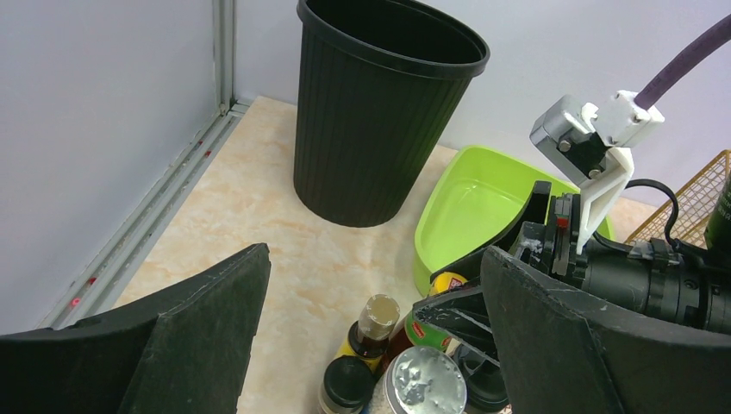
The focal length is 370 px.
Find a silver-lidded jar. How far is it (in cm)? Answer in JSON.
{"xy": [420, 387], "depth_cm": 26.0}
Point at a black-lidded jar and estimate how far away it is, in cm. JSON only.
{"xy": [348, 381], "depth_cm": 29.3}
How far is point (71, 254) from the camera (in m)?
0.434
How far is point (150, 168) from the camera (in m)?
0.560
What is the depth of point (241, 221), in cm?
51.5
